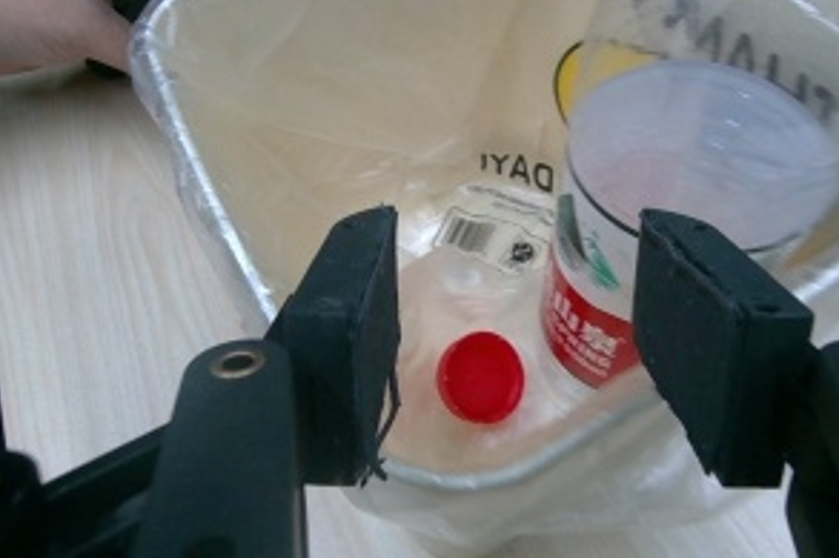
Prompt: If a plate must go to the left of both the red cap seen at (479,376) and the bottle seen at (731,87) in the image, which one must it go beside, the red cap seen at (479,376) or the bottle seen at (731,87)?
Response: the red cap

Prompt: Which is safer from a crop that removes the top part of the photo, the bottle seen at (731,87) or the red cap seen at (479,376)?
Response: the red cap

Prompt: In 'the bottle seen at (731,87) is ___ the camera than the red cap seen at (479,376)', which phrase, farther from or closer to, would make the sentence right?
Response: closer to

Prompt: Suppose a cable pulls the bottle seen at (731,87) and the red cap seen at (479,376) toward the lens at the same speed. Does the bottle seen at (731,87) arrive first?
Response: yes

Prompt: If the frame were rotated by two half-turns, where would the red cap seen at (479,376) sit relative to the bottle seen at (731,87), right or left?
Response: left

